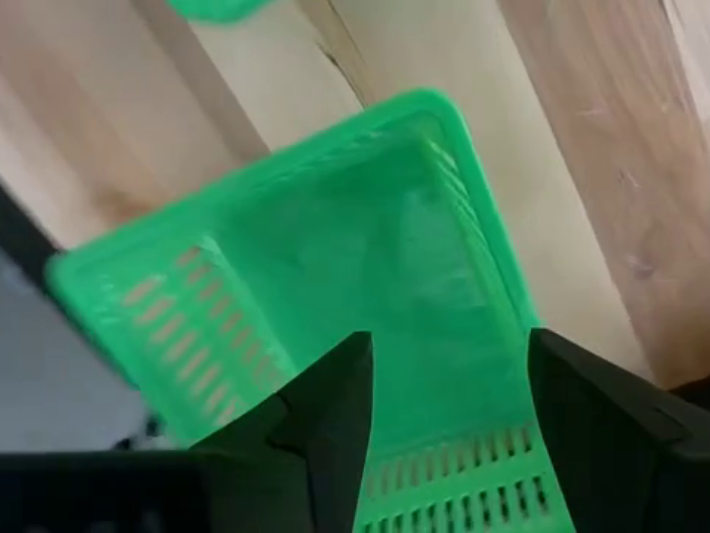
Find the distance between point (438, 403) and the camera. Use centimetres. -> 20.7 centimetres
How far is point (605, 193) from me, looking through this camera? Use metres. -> 0.161 metres
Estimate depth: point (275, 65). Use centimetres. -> 16.5 centimetres
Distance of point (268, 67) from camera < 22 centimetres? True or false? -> true
